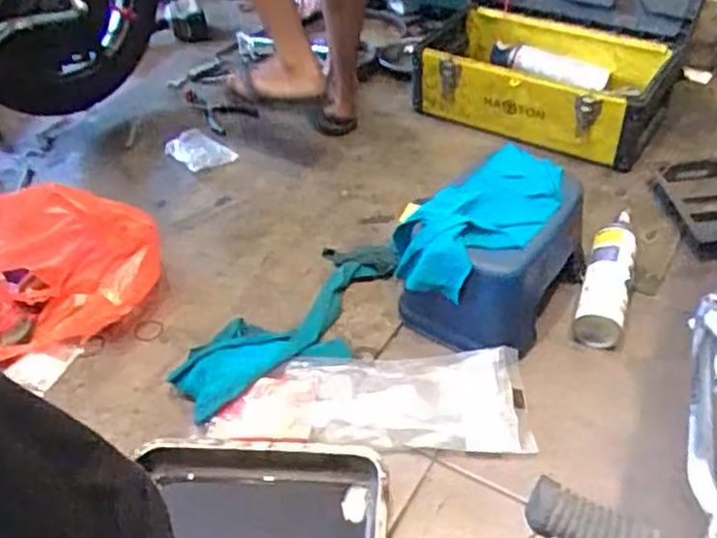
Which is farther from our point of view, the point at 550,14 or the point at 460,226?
the point at 550,14

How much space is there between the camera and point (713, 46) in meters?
1.517

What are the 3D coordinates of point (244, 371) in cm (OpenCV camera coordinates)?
(-15.9, 14.2, 99.7)

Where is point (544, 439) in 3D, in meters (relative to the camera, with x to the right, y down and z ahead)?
(0.250, 0.230, 0.966)

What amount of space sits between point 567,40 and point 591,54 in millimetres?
57

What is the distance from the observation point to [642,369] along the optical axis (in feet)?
3.308

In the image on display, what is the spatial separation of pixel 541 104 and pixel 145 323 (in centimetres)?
78.2

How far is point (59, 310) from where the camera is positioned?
117.1 cm

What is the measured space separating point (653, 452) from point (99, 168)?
1.269 m

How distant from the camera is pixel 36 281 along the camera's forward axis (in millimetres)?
1170

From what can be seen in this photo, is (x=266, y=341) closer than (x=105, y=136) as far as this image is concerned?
Yes

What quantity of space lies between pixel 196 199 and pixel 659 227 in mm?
889

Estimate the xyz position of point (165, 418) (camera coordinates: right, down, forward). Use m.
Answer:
(-0.273, 0.212, 1.016)

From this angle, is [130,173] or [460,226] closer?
[460,226]

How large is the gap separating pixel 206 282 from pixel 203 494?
0.390 m

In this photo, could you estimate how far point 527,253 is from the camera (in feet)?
3.142

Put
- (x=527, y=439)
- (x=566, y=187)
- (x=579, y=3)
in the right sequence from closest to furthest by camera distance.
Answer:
(x=527, y=439) < (x=566, y=187) < (x=579, y=3)

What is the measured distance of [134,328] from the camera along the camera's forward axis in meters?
1.149

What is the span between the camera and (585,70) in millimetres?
1464

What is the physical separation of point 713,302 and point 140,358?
0.854 metres

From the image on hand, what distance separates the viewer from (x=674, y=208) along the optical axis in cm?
122.5

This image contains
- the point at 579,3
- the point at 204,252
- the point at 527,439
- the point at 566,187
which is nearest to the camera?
the point at 527,439

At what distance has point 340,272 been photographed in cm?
117.5
